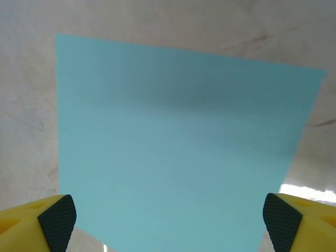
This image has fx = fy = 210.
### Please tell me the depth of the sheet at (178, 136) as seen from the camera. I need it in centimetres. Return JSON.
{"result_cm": 14.2}

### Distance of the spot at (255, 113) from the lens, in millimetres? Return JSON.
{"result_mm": 117}

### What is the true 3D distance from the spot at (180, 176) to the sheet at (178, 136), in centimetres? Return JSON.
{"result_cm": 2.9}

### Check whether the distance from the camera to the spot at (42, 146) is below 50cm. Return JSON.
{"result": true}

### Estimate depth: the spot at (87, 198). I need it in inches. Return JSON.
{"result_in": 7.9}

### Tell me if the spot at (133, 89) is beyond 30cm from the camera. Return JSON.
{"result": false}

